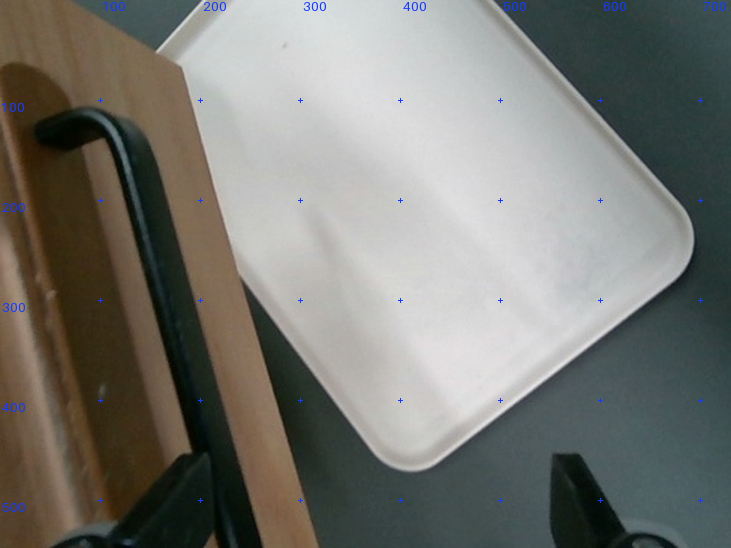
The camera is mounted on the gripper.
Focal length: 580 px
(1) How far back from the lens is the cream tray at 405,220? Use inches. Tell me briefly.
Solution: Roughly 16.1 inches from the viewpoint.
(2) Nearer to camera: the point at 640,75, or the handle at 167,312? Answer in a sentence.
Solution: The handle at 167,312 is closest.
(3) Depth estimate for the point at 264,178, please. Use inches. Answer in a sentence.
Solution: It's 17.4 inches away.
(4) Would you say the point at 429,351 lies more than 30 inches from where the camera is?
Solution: no
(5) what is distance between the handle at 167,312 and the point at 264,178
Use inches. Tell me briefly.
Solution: Somewhere around 10.9 inches.
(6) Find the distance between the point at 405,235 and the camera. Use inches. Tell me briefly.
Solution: Estimated at 16.2 inches.
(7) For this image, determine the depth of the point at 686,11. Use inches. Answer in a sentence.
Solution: I'd say 13.7 inches.
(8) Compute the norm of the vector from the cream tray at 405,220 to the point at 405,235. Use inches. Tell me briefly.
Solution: Straight line: 0.4 inches.
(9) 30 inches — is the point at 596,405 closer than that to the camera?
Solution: yes
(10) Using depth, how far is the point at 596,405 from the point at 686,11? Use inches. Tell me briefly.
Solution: Around 10.3 inches, point to point.
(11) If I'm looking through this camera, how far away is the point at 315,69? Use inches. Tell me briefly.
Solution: 16.8 inches, roughly.
